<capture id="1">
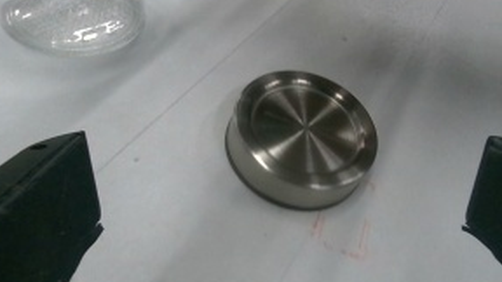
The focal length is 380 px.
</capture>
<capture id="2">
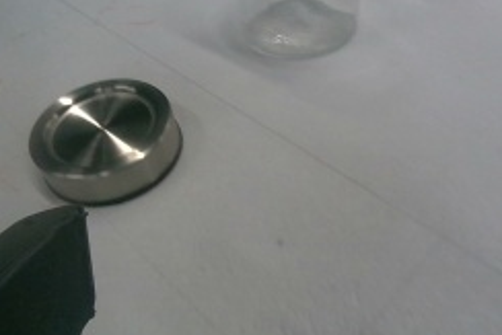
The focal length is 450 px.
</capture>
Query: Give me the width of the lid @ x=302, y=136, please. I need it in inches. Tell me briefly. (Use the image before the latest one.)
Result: The lid @ x=302, y=136 is approximately 2.7 inches in width.
